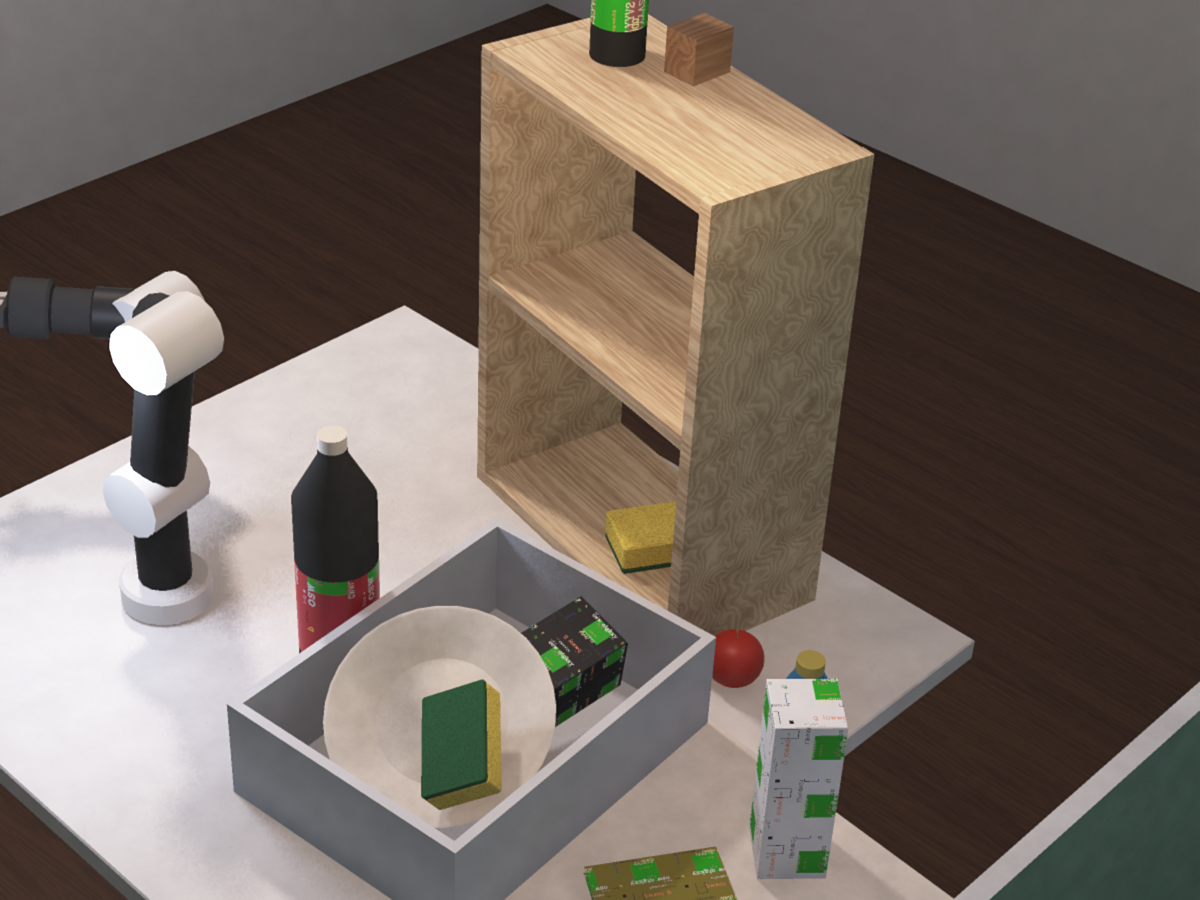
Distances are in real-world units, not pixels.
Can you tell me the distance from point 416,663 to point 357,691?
65 mm

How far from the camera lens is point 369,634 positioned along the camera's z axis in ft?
6.986

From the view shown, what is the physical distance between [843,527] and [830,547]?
0.064 metres

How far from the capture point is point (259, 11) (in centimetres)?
472.9

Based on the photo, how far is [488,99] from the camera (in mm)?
2287

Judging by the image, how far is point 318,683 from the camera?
85.46 inches

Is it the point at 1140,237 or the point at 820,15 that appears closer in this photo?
the point at 1140,237

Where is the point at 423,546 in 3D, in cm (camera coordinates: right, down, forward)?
(-20.6, 11.3, 248.3)

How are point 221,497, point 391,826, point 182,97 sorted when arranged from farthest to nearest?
point 182,97, point 221,497, point 391,826

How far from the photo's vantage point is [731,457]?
87.07 inches

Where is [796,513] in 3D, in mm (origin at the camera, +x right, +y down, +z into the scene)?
(215, 69, 2328)

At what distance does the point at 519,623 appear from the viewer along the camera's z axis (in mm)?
2373

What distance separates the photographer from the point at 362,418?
2688 mm

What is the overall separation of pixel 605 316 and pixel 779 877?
0.652 metres

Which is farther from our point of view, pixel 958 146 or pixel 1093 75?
pixel 958 146

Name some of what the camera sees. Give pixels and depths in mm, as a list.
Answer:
- sponge [461, 745]: 2033 mm
- box [797, 778]: 2003 mm

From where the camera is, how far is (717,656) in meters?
2.276

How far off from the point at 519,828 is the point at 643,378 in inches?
20.24
